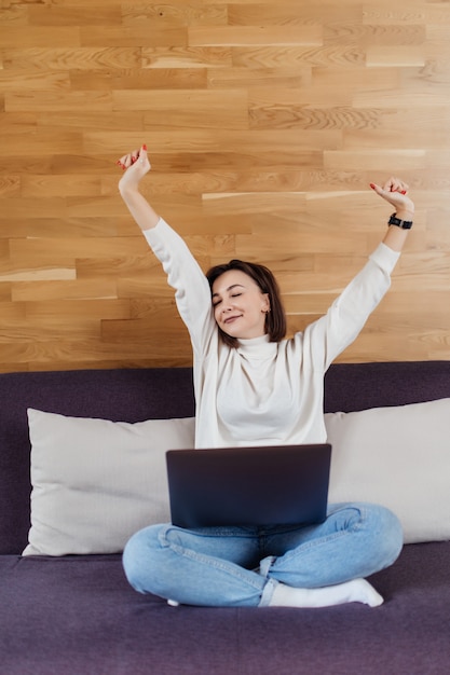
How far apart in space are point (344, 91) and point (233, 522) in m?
1.57

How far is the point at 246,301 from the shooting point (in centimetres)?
225

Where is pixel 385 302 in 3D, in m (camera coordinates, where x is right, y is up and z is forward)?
(0.56, 0.12, 2.74)

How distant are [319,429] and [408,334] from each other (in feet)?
2.41

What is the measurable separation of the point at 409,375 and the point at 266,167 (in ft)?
2.82

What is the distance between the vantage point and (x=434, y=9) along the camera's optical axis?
2676 mm

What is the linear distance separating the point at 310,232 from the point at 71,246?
0.82m

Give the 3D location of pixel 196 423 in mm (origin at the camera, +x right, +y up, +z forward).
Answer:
(-79, -241, 2207)

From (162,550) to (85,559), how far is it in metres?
0.44

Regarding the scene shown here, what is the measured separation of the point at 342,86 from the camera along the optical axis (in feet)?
8.80

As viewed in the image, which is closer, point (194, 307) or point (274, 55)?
point (194, 307)

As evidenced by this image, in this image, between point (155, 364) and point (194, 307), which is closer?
point (194, 307)

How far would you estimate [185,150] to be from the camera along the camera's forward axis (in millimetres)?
2676

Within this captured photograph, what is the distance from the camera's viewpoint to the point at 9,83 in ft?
8.64

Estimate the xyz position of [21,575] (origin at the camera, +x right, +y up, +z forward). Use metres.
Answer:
(-0.54, -0.63, 2.07)

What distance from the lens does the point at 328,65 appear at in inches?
105

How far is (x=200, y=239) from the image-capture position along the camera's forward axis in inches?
106

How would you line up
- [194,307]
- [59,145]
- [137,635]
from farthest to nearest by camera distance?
[59,145] > [194,307] > [137,635]

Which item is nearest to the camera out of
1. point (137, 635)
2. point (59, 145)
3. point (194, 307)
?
point (137, 635)

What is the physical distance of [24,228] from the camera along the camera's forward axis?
2.67m

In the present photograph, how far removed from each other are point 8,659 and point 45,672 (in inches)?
3.9

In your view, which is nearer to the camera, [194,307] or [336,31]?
[194,307]

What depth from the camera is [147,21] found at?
8.64 ft
